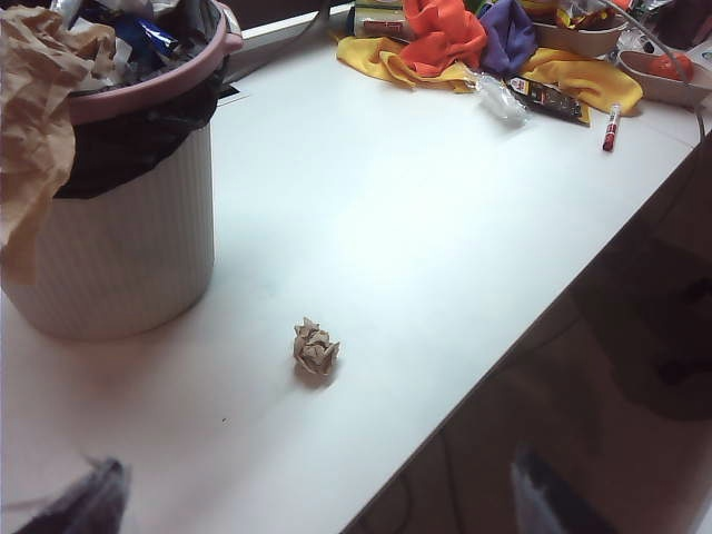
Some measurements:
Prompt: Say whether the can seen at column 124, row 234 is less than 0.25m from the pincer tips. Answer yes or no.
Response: No.

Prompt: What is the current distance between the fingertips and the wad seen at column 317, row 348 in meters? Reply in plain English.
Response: The gap from the gripper tips to the wad seen at column 317, row 348 is around 0.377m.

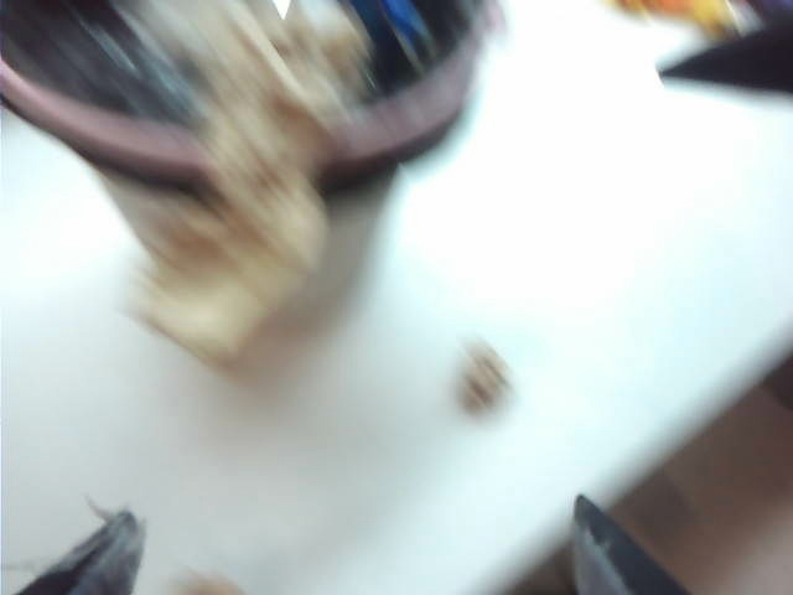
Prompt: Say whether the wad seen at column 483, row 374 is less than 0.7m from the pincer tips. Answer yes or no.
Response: Yes.

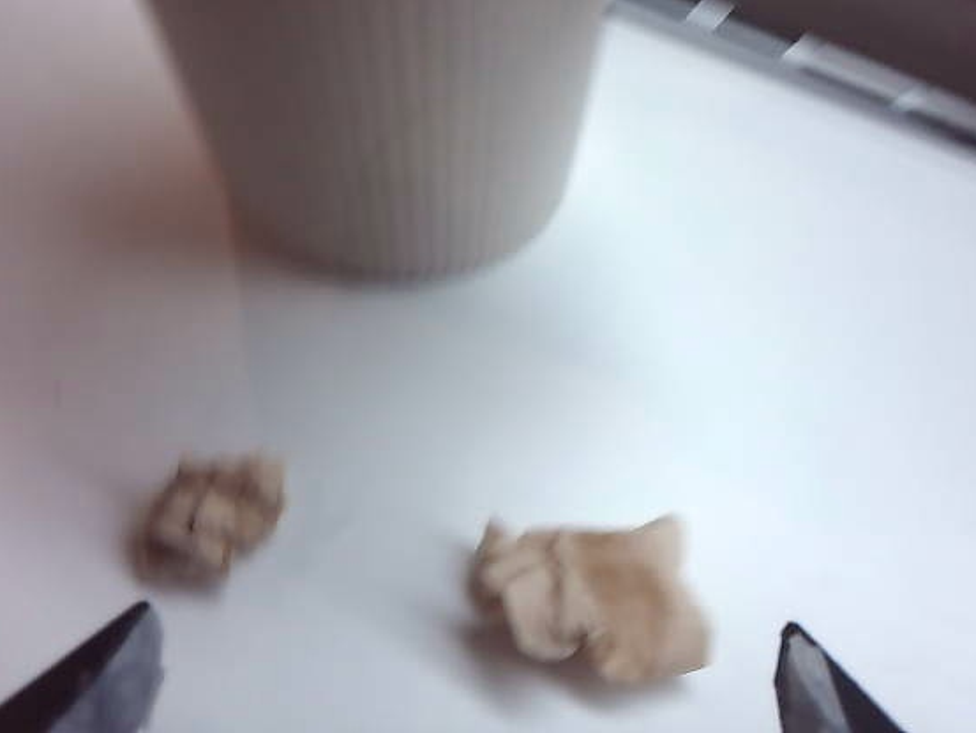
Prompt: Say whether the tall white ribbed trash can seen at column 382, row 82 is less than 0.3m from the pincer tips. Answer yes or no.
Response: Yes.

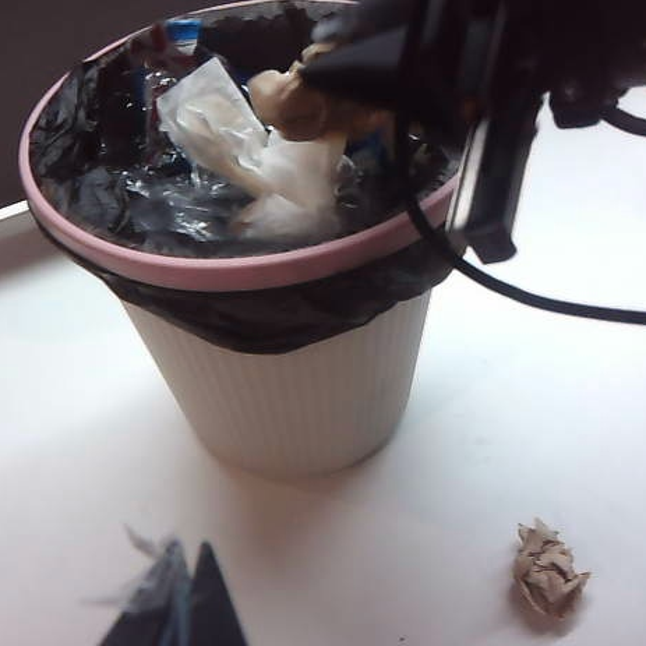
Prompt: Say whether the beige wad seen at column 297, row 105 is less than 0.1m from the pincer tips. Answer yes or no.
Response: No.

